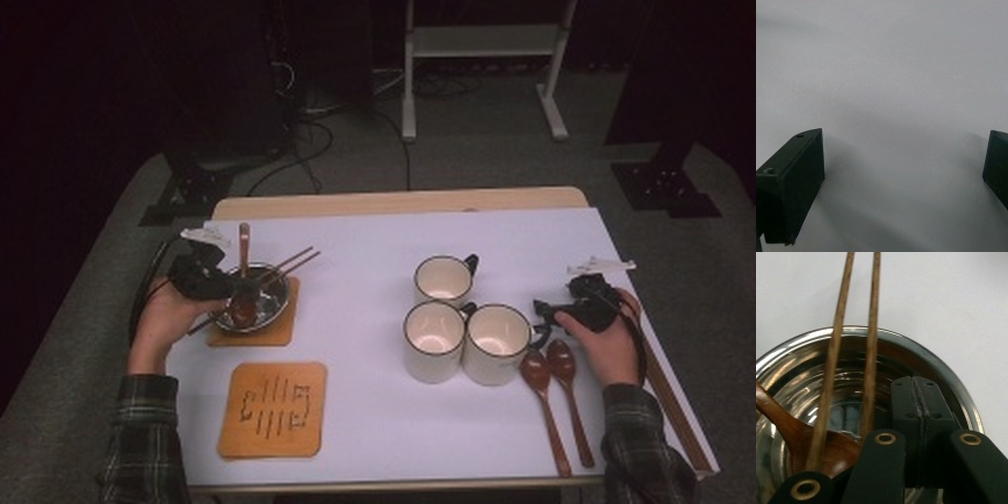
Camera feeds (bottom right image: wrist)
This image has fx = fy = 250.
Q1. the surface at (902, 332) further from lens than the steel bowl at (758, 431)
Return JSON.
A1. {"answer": true}

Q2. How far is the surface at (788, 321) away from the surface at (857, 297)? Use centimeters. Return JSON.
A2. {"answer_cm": 6.2}

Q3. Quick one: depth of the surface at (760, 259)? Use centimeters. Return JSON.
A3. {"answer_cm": 23.0}

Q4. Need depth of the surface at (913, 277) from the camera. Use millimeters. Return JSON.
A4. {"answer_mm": 242}

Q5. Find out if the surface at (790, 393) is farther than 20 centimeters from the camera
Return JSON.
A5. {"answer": false}

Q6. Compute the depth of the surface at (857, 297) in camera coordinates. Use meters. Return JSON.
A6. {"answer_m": 0.224}

